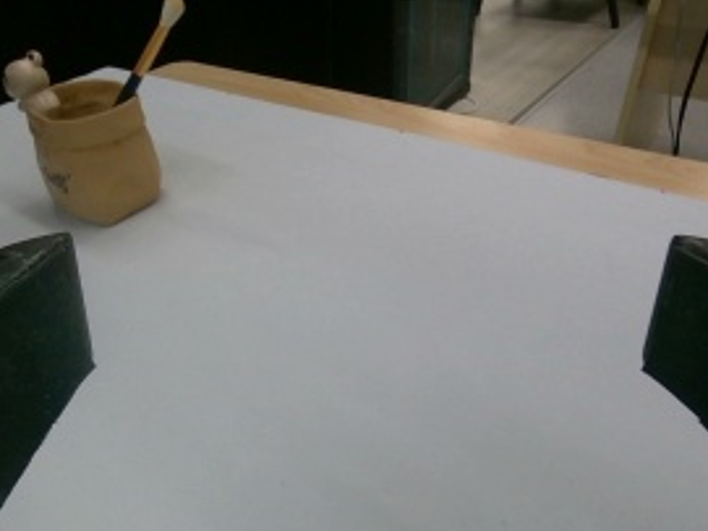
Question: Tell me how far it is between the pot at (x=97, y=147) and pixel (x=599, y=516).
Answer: From the pot at (x=97, y=147) to pixel (x=599, y=516) it is 13.0 in.

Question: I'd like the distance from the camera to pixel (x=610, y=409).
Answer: Seen from the camera, pixel (x=610, y=409) lies at a depth of 9.7 in.

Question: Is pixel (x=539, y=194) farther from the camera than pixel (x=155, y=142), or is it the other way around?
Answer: Comparing pixel (x=539, y=194) with pixel (x=155, y=142), the object at greater depth is pixel (x=155, y=142).

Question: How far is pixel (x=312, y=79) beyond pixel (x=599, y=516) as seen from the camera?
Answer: From the camera, pixel (x=312, y=79) is more distant than pixel (x=599, y=516) by 53.1 in.

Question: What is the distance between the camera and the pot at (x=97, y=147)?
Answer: The pot at (x=97, y=147) is at a depth of 13.8 in.

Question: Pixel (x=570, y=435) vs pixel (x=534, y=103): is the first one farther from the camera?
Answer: nope

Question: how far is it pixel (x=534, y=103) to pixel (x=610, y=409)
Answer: The 3D distance between pixel (x=534, y=103) and pixel (x=610, y=409) comes to 88.6 in.

